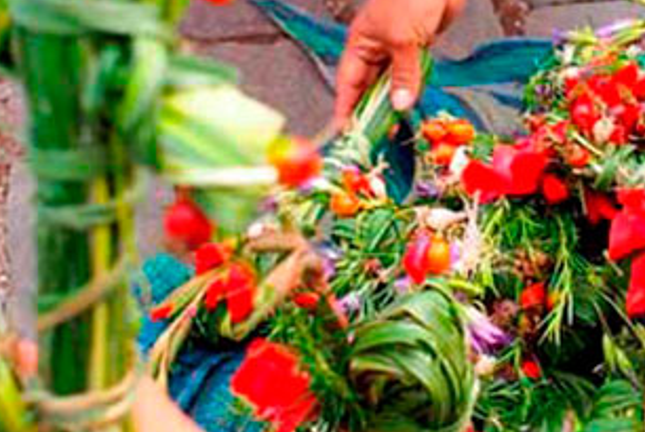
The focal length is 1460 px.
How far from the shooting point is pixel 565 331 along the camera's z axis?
1.41m

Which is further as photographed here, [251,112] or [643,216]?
[643,216]

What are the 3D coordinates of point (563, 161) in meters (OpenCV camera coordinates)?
(0.23, -0.05, 1.39)

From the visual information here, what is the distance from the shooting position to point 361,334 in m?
1.05

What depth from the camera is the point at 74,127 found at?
598 millimetres

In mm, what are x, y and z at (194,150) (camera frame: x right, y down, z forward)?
(-48, -25, 556)

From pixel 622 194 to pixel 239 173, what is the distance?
81 cm

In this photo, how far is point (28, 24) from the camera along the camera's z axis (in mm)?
578

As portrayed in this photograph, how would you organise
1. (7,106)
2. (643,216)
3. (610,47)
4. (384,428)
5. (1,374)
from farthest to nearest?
(7,106) → (610,47) → (643,216) → (384,428) → (1,374)

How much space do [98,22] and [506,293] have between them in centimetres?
89

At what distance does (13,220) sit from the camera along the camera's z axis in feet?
7.81

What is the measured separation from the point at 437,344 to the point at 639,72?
56 cm

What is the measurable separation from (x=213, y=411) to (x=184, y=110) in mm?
1094

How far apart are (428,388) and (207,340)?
2.24 feet

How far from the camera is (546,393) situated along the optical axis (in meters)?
1.41

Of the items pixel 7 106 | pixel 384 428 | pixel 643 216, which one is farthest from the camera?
pixel 7 106

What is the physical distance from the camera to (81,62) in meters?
0.58

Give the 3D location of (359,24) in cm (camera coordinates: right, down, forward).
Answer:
(4, -23, 175)

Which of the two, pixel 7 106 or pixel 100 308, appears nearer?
pixel 100 308

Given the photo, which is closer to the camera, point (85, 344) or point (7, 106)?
point (85, 344)

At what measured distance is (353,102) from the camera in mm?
1780

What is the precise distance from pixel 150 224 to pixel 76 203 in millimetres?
1752

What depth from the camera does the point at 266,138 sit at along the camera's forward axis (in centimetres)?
55
